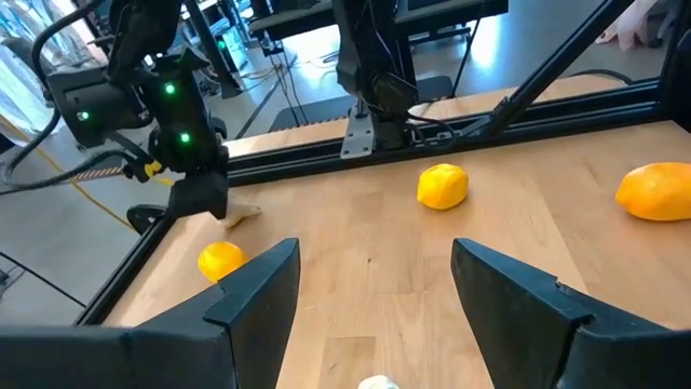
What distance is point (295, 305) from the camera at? 9.7 cm.
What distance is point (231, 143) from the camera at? 76.2 cm.
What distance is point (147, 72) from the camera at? 35.3 cm.
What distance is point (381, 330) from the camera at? 32.4 cm.
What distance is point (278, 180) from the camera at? 58.2 cm.
